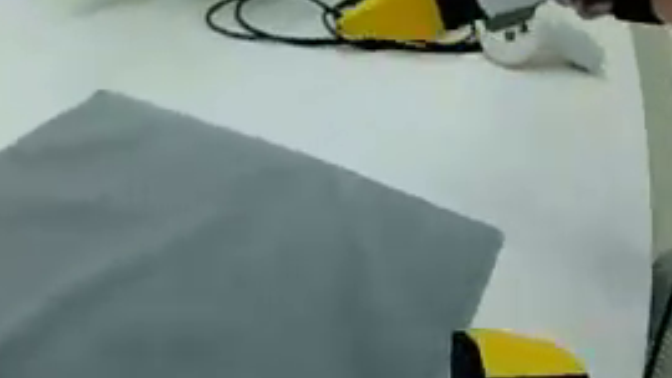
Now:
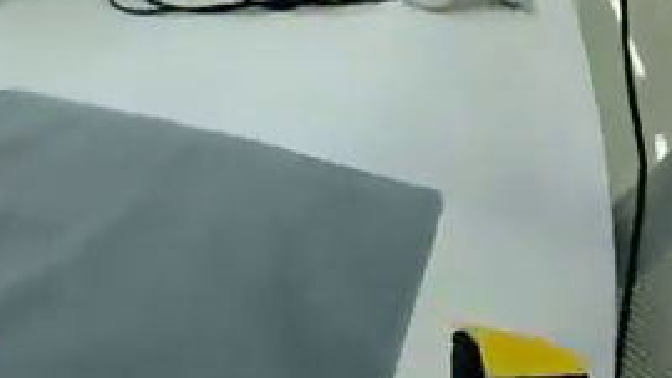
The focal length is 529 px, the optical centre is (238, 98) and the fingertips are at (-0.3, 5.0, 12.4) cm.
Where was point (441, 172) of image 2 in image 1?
[503, 212]
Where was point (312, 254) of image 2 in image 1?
[377, 276]
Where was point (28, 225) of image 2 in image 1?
[117, 218]
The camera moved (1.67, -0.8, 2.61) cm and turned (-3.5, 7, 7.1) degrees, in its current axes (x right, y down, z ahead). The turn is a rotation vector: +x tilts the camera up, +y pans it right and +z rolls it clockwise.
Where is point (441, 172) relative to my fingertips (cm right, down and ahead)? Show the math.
In image 1: (503, 212)
Lens distortion: too large to triangulate
Depth by eye ≈ 29.1 cm
Right of the camera ≈ 11.8 cm
Down from the camera ≈ 4.3 cm
Offset = (right, down, depth) - fingertips = (11.8, 4.3, 29.1) - (-0.3, 5.0, 12.4) = (12.1, -0.7, 16.7) cm
Between the fingers? no
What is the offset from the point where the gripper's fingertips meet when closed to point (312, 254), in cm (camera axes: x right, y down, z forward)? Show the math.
In image 1: (377, 276)
Lens distortion: too large to triangulate
Depth by eye ≈ 25.3 cm
Right of the camera ≈ 3.7 cm
Down from the camera ≈ 7.8 cm
Offset = (right, down, depth) - fingertips = (3.7, 7.8, 25.3) - (-0.3, 5.0, 12.4) = (4.0, 2.8, 12.9) cm
Between the fingers? no
